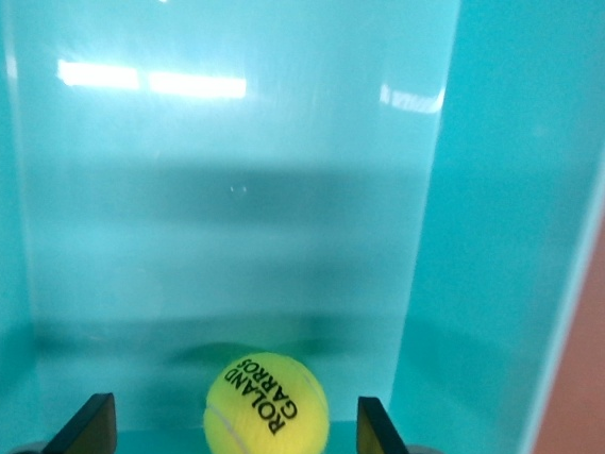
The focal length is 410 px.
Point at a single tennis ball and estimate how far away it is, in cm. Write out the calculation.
Location: (265, 420)
Endpoints: (203, 419), (329, 419)
Apparent size = 329 - 203 = 126 px
Physical size ≈ 6.2 cm
Distance from the camera = focal length · physical size / apparent size = 410 · 6.2 / 126 = 20.2 cm
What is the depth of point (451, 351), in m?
0.224
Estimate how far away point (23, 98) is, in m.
0.193
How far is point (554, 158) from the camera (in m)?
0.167
